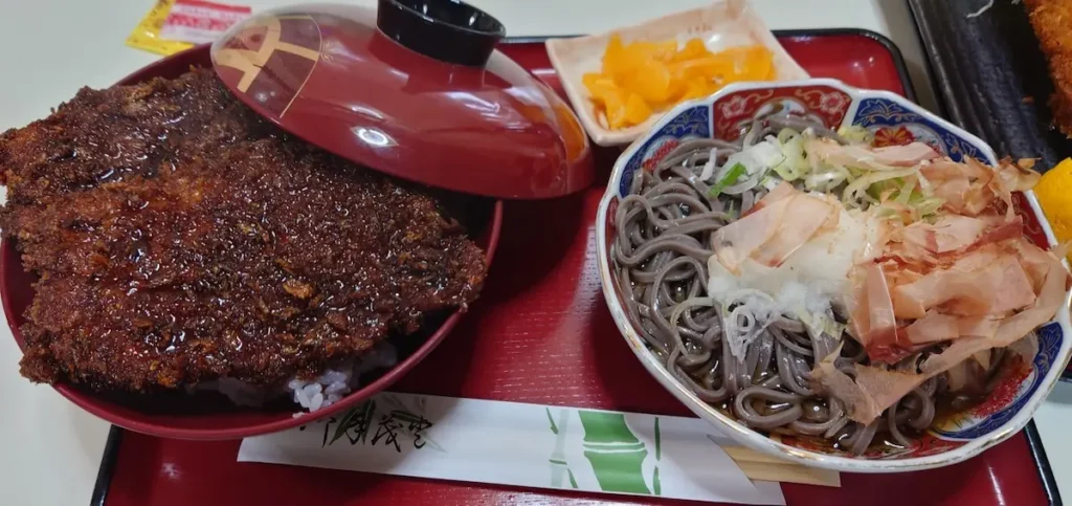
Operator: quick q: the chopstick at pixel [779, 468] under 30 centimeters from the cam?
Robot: Yes
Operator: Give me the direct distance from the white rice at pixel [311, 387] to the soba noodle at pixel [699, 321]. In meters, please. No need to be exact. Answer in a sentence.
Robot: A string stretched from the white rice at pixel [311, 387] to the soba noodle at pixel [699, 321] would measure 0.13 meters.
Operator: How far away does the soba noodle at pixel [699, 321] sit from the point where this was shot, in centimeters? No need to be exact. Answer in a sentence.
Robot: The distance between the lens and the soba noodle at pixel [699, 321] is 26 centimeters.
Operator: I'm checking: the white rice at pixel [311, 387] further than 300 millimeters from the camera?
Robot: No
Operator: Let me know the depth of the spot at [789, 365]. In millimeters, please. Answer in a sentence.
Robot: The z-distance from the camera to the spot at [789, 365] is 255 millimeters.
